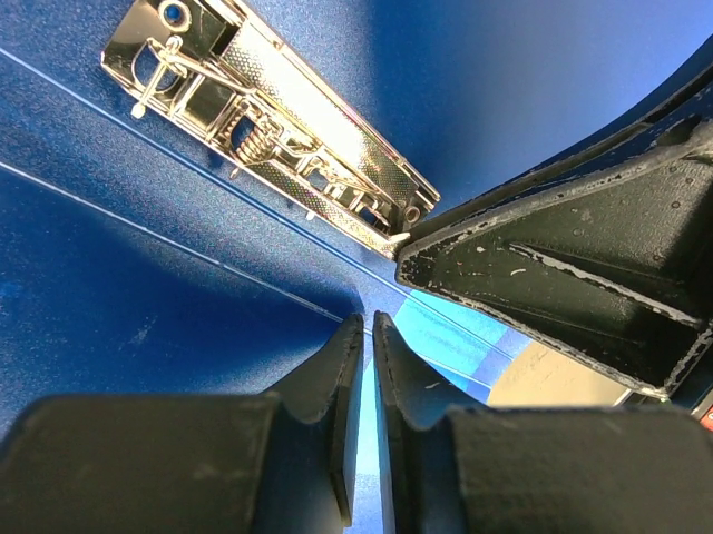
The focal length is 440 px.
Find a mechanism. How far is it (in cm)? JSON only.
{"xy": [226, 80], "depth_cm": 9.4}
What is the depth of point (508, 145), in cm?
16.5
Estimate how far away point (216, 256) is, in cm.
11.4
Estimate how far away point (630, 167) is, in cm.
9.9
